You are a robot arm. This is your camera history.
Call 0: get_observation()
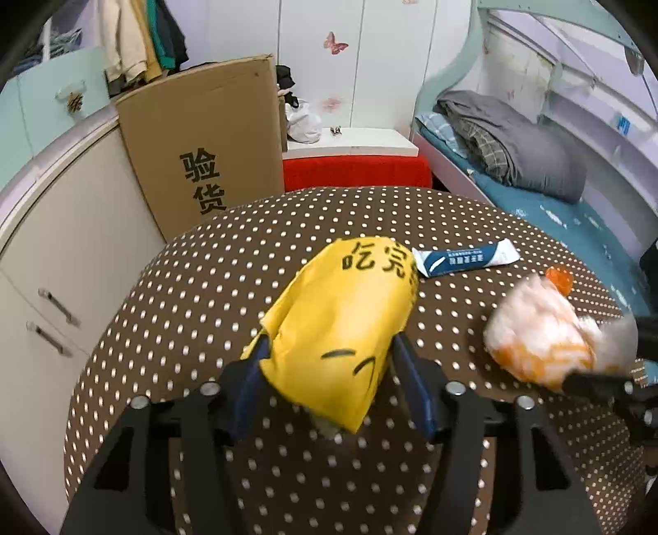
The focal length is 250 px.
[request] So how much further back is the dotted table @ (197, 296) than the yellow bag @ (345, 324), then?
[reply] 5.6 centimeters
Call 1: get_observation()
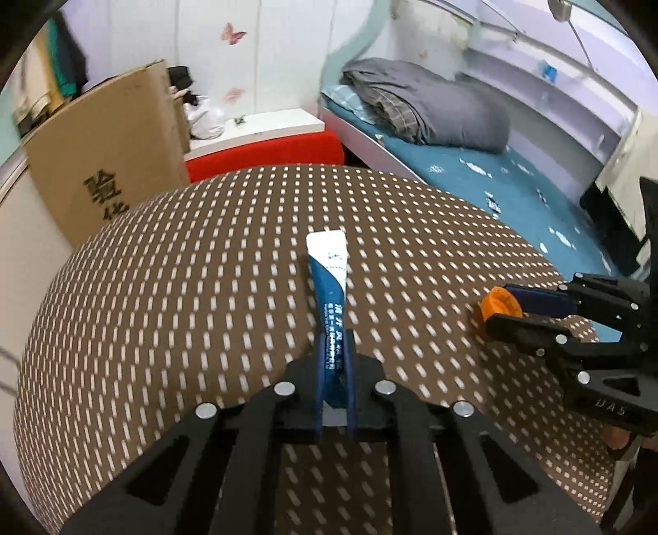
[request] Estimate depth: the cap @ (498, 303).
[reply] 14.3 centimeters
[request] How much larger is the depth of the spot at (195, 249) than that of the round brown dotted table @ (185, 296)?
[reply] 2.3 centimeters
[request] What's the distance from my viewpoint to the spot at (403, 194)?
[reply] 22.5 centimeters
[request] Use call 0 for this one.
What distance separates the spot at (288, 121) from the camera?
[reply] 96.0 centimeters
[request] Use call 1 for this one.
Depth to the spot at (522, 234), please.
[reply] 68.4 centimeters
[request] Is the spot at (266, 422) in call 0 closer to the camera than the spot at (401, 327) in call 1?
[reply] Yes
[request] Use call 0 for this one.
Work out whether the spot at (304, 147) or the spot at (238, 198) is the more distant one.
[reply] The spot at (304, 147)
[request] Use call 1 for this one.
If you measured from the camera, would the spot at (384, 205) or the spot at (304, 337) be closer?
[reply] The spot at (304, 337)
